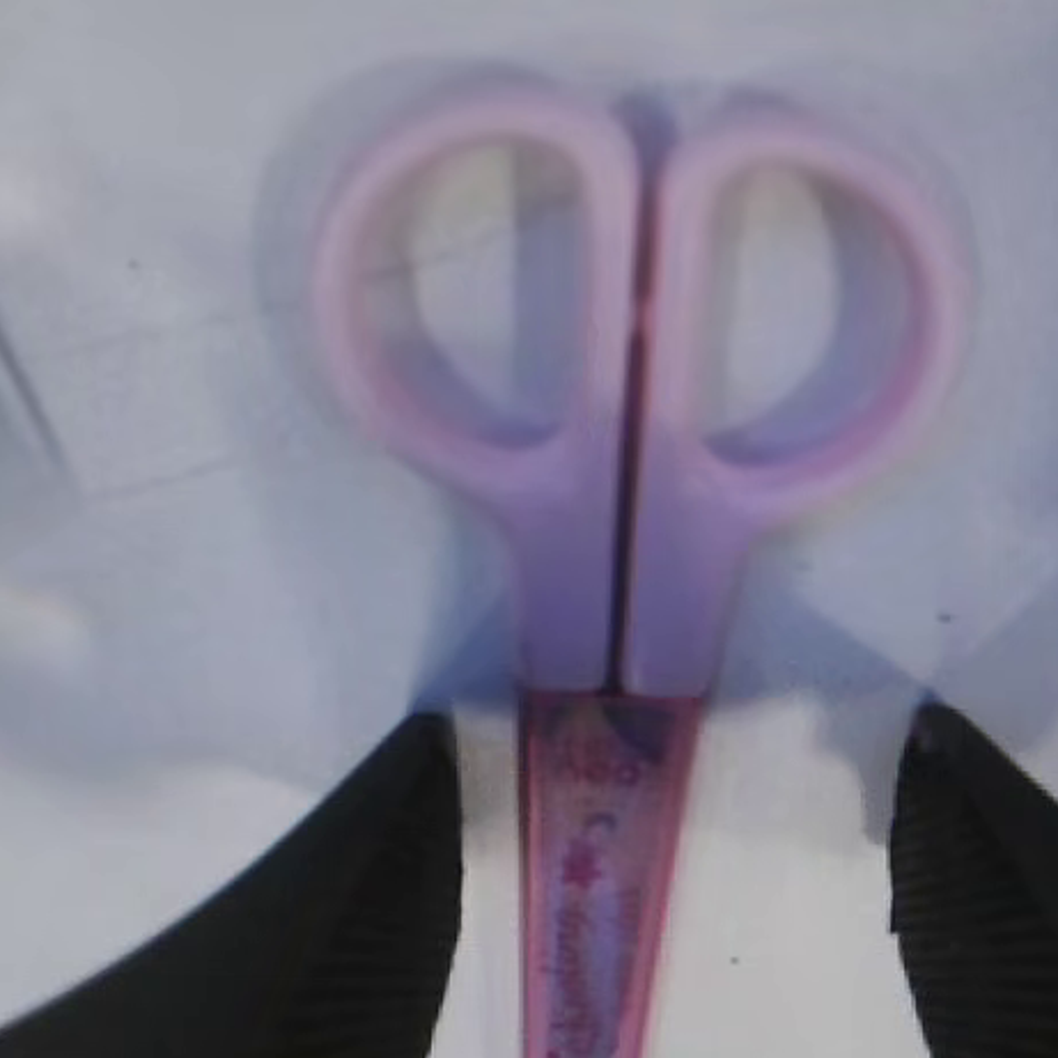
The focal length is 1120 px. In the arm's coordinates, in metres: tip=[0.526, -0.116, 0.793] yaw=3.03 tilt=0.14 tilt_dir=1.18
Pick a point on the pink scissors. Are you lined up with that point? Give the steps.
Pink scissors: at (627, 574)
Where the gripper would land: (669, 743)
Offset right in the image: about -0.004 m
Offset up in the image: about 0.026 m
Image right, in the arm's axes = (cos(yaw), sin(yaw)) = (cos(3.03), sin(3.03)) = (-0.994, 0.111)
Image up, in the arm's axes = (-sin(yaw), cos(yaw)) = (-0.111, -0.994)
Move = offset right * image right + offset up * image up = -0.004 * (-0.994, 0.111) + 0.026 * (-0.111, -0.994) = (0.001, -0.026) m
Goal = tip + move = (0.526, -0.116) + (0.001, -0.026) = (0.527, -0.142) m
Length of the move = sqrt(0.001^2 + (-0.026)^2) = 0.026 m
Lined up (within 0.02 m)? 0.026 >= 0.02, so no
